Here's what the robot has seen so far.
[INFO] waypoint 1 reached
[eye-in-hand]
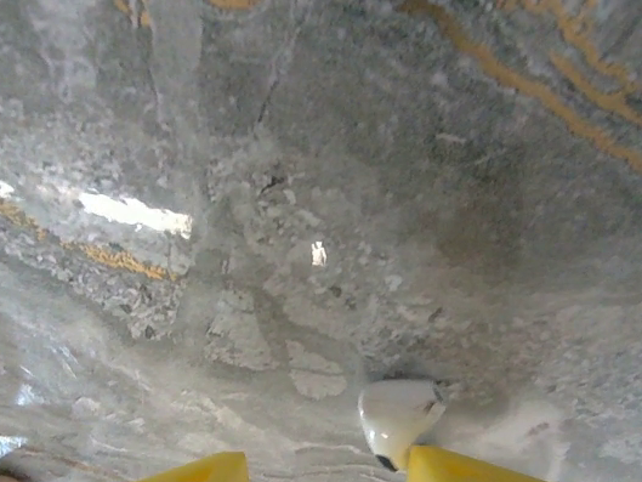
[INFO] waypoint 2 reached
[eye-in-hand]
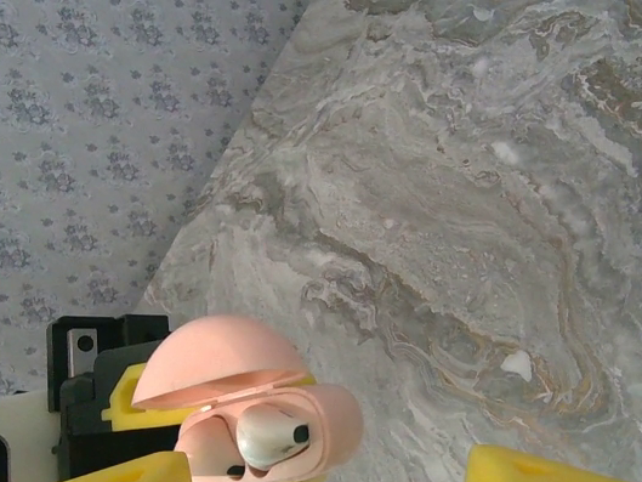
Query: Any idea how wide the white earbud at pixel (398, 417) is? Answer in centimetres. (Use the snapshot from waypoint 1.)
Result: Probably around 1.5 centimeters.
